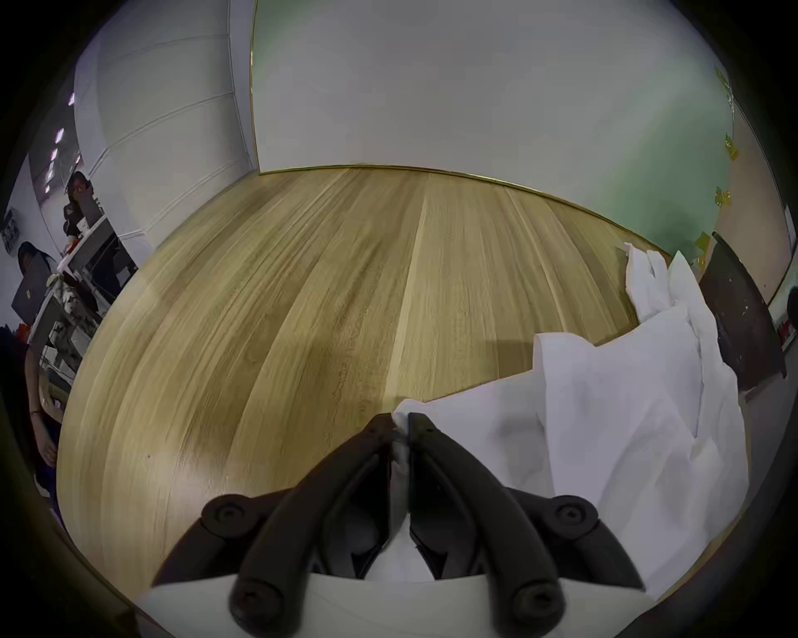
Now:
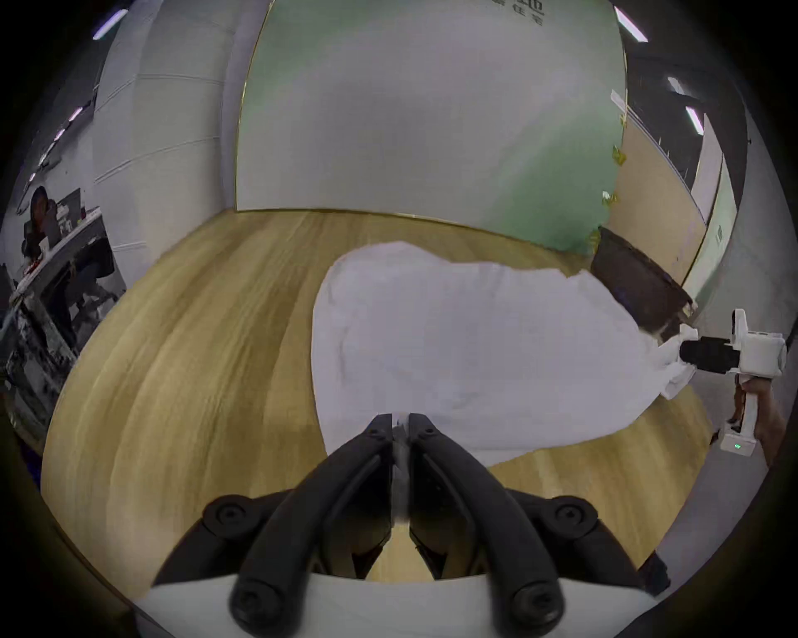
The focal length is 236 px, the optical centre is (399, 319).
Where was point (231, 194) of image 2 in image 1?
[253, 155]
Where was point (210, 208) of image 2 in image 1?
[228, 174]
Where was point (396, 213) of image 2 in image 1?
[467, 173]
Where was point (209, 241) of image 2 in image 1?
[214, 218]
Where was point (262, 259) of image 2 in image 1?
[257, 247]
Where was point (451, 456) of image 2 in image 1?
on the gripper
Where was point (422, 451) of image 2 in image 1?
on the gripper
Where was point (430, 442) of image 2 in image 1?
on the gripper
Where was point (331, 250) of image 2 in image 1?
[357, 231]
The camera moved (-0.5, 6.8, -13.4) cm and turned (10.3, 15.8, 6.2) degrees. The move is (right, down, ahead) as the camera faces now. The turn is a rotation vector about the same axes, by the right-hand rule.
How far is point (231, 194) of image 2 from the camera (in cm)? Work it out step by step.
In image 1: (253, 155)
Lens distortion: too large to triangulate
Depth ≈ 45.2 cm
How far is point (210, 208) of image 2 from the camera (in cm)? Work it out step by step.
In image 1: (228, 174)
Lens distortion: too large to triangulate
Depth ≈ 41.1 cm
